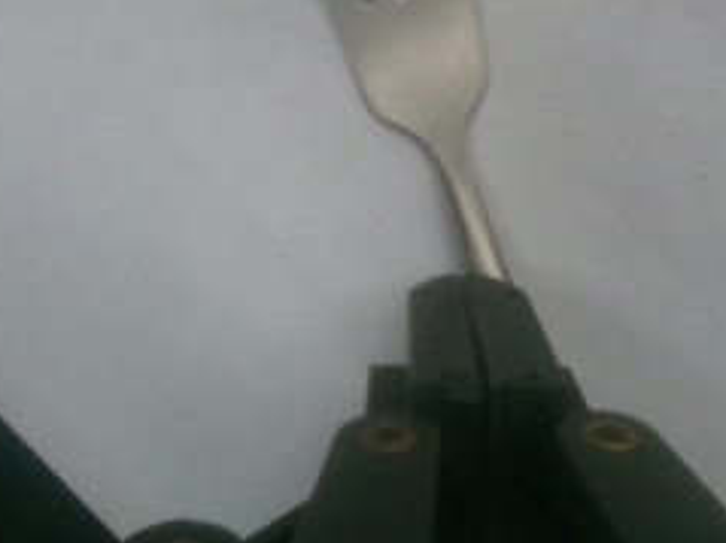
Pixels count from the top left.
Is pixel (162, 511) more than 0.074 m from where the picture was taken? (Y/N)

Y

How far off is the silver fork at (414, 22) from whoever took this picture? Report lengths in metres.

Its depth is about 0.120 m.

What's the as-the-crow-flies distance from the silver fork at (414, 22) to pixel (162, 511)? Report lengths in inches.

roughly 3.8 in

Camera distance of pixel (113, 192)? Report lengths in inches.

It's 4.8 in away.

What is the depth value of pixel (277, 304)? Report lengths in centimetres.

Estimated at 11.6 cm.

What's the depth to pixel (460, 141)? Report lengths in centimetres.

About 11.6 cm from the camera.

